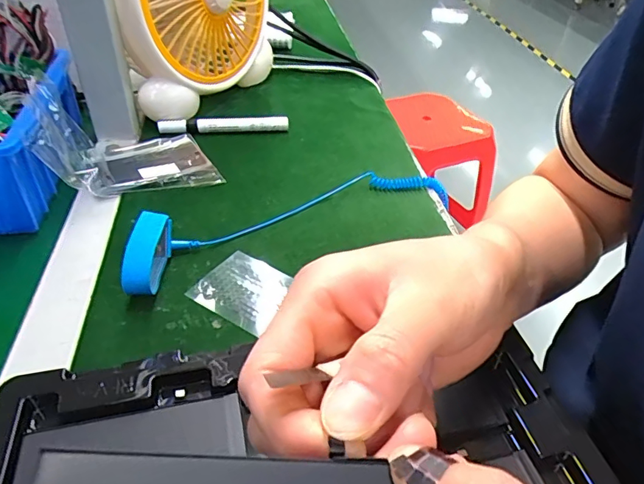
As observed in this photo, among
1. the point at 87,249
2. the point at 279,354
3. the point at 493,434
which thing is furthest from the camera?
the point at 87,249

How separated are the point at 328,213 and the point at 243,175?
0.104 m

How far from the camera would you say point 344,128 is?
0.562 m

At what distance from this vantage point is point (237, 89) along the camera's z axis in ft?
2.001

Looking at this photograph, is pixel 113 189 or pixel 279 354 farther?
pixel 113 189

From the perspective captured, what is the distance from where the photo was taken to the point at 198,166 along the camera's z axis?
46.9 centimetres

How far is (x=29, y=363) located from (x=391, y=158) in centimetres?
37.7

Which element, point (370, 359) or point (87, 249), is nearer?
point (370, 359)

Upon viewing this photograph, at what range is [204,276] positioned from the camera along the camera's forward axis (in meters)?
0.366

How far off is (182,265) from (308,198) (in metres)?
0.134

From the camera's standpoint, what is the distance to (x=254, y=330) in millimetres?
333

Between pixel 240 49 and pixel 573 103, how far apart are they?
0.454 metres

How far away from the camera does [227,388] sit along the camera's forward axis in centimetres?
24.3

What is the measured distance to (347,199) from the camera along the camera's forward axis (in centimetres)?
45.1

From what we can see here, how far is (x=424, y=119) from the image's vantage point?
4.040ft

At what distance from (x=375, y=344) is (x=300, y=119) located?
1.503 ft

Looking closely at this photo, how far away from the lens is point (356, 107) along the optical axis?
60.3cm

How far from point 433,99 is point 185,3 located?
922 mm

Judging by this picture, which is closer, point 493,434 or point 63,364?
point 493,434

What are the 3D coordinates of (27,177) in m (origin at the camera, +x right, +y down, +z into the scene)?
(-0.232, -0.051, 0.374)

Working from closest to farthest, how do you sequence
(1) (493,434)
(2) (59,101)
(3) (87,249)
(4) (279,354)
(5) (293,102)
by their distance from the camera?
1. (4) (279,354)
2. (1) (493,434)
3. (3) (87,249)
4. (2) (59,101)
5. (5) (293,102)

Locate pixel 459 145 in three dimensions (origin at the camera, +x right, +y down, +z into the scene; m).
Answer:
(0.341, -0.237, 1.174)

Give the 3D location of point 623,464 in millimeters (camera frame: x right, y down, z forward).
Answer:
(135, 100, 213)
